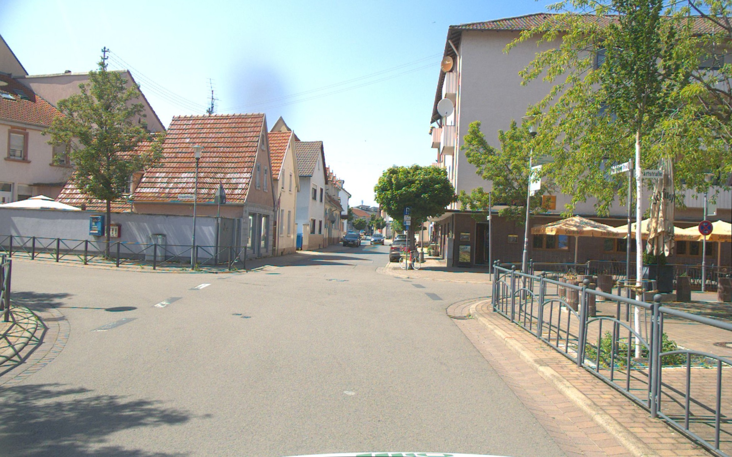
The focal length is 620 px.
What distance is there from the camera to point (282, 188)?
131 ft

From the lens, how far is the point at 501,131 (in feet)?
108

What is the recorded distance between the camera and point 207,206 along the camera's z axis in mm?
31146

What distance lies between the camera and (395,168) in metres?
31.8

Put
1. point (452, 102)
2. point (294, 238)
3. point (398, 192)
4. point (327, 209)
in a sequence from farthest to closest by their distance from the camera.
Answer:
point (327, 209), point (294, 238), point (452, 102), point (398, 192)

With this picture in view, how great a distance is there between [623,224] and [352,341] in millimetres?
21683

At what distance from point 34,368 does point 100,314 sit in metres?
4.90

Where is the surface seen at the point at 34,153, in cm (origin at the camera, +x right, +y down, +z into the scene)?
(-2146, -435, 3916)

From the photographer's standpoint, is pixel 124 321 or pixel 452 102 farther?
pixel 452 102

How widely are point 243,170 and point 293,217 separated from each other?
11863 millimetres

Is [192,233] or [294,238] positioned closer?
[192,233]

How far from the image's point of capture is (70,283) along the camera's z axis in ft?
58.3

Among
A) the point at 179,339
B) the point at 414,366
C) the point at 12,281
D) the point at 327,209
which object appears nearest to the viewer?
the point at 414,366

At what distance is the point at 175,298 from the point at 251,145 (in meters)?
18.9

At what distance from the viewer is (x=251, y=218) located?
107 feet

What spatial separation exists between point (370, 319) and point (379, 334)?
5.81ft

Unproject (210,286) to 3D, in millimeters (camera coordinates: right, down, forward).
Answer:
(-4503, 1639, 17142)

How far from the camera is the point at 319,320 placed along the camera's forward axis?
11.5 m

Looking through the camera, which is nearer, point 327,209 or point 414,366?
point 414,366

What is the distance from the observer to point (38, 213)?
1144 inches

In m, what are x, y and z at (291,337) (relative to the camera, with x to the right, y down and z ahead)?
(-1.26, 1.67, 9.53)

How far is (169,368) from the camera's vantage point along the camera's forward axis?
7.33 metres

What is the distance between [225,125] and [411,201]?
11648mm
